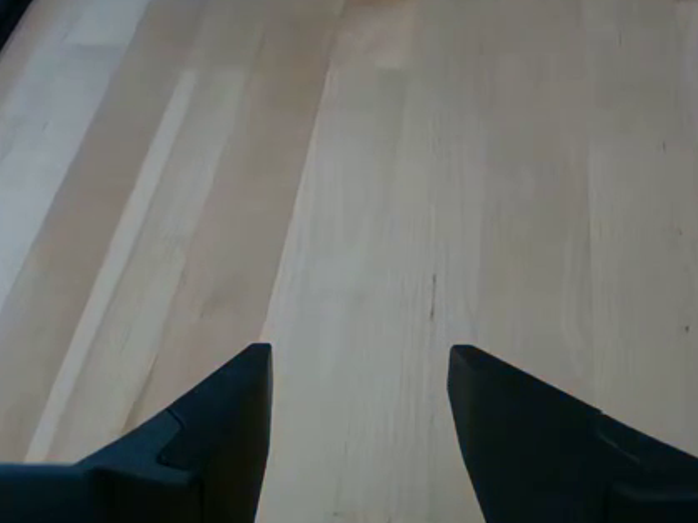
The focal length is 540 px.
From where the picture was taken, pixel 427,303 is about 24 cm away.
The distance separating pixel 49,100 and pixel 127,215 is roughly 12 cm.
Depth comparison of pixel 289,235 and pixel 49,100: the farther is pixel 49,100.
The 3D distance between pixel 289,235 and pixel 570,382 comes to 14 cm.
